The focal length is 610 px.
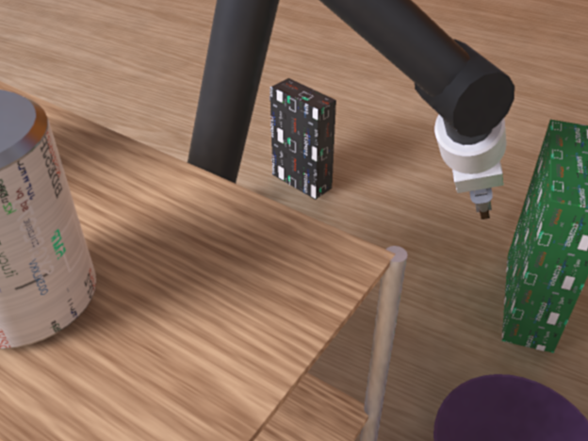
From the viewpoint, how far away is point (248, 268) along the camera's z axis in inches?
14.14

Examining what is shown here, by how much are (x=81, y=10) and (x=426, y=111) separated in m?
0.883

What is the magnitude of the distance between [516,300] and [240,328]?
46.4 centimetres

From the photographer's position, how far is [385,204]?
37.10 inches

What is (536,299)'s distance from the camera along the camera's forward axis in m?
0.681

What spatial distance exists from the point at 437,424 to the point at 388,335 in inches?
9.59

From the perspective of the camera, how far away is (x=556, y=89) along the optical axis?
3.989ft

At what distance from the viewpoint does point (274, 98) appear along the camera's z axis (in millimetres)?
898

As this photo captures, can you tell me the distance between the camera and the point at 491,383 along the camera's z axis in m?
0.644

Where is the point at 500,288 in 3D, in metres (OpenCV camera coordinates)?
(0.277, 0.092, 0.807)

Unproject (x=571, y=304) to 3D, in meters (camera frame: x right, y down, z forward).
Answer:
(0.311, 0.094, 0.670)

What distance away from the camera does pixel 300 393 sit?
490 mm

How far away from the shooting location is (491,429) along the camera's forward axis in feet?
2.119

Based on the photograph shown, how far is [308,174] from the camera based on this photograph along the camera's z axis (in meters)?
0.930

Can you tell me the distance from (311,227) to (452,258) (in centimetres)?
51.4

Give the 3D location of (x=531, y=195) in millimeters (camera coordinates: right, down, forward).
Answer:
(290, -30, 733)
